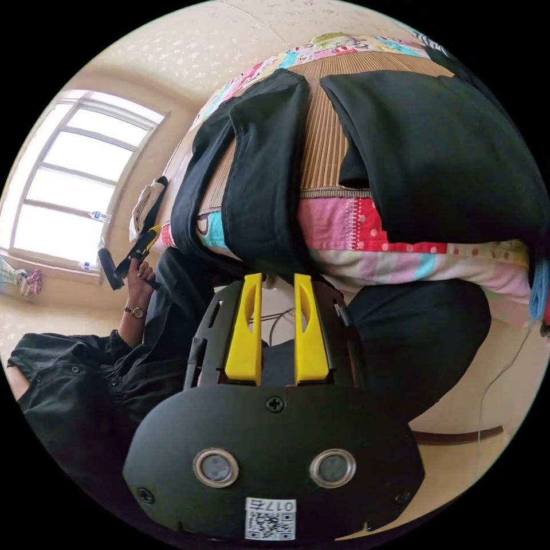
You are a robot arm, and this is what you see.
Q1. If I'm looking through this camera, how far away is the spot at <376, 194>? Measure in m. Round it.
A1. 0.11 m.

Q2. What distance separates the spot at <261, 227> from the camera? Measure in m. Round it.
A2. 0.27 m.

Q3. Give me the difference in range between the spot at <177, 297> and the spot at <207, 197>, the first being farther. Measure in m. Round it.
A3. 0.10 m.

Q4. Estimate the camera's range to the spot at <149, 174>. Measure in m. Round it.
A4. 1.17 m.

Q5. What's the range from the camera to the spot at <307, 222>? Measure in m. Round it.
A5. 0.23 m.

